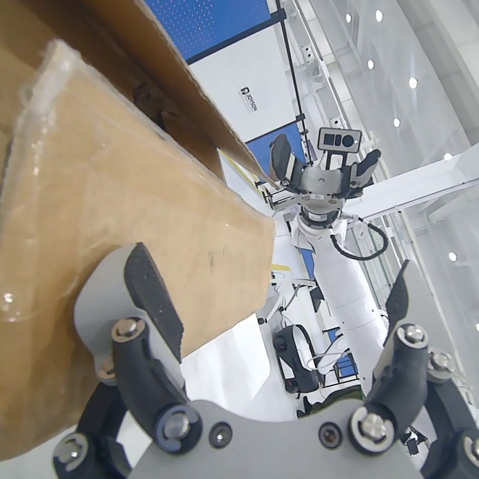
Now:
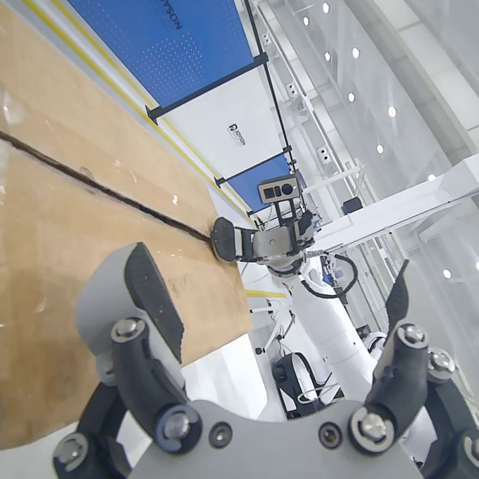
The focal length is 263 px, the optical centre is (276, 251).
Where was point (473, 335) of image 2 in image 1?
[471, 319]
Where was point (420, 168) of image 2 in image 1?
[436, 146]
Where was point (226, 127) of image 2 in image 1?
[237, 90]
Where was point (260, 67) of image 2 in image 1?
[277, 25]
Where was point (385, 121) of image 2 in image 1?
[404, 92]
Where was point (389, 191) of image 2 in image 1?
[402, 168]
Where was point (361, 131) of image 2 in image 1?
[378, 102]
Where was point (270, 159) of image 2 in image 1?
[282, 128]
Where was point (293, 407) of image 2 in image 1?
[292, 375]
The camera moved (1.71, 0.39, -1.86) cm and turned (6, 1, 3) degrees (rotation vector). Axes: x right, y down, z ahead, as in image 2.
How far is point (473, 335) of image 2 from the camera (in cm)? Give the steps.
In image 1: (471, 319)
Lens distortion: too large to triangulate
Depth by eye ≈ 571.3 cm
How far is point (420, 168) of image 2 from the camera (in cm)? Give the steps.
In image 1: (436, 146)
Lens distortion: small
Without the rotation = (436, 146) rotated by (-6, -1, -3) degrees = (419, 170)
Parallax in y = 170 − 168 = 2 px, too small to triangulate
Depth by eye ≈ 543.3 cm
